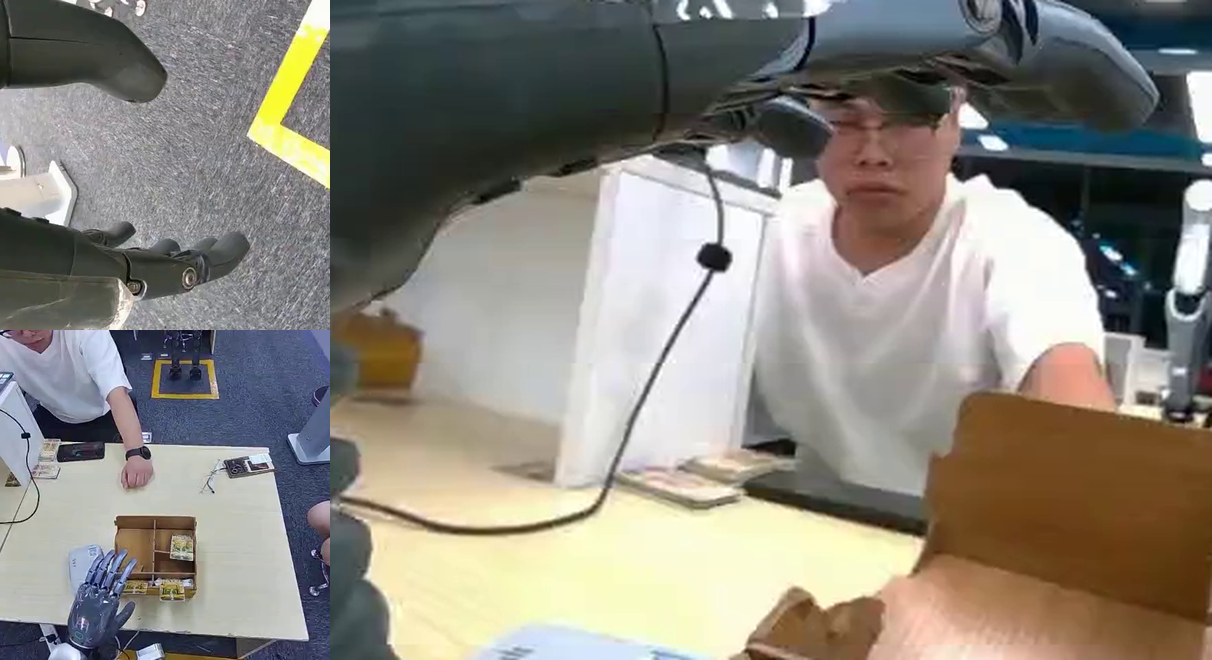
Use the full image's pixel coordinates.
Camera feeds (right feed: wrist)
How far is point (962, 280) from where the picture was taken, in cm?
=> 89.4 cm.
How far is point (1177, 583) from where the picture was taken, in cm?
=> 25.7 cm.
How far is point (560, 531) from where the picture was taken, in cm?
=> 54.4 cm.
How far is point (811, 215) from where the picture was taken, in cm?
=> 101.0 cm.
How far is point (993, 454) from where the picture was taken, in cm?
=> 28.8 cm.
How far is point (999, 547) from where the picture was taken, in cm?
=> 28.8 cm.
